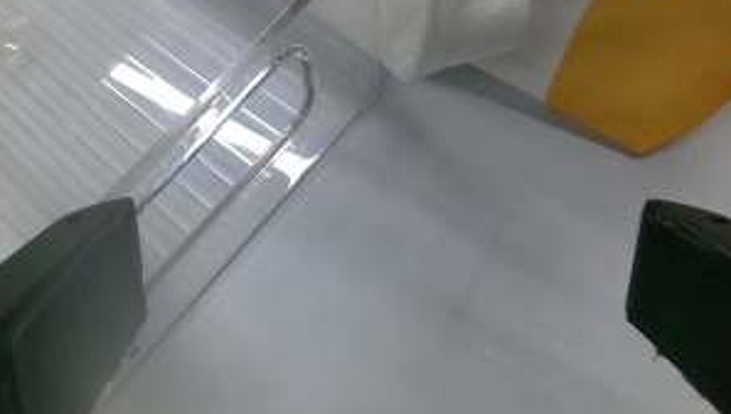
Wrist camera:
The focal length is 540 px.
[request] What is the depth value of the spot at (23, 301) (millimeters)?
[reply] 61 millimeters
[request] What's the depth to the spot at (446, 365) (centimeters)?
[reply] 15.7 centimeters
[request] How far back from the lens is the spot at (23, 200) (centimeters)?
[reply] 17.3 centimeters
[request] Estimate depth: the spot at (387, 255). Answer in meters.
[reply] 0.167 meters
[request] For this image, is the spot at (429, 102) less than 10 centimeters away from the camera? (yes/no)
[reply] no
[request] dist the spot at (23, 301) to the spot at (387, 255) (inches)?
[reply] 4.6 inches
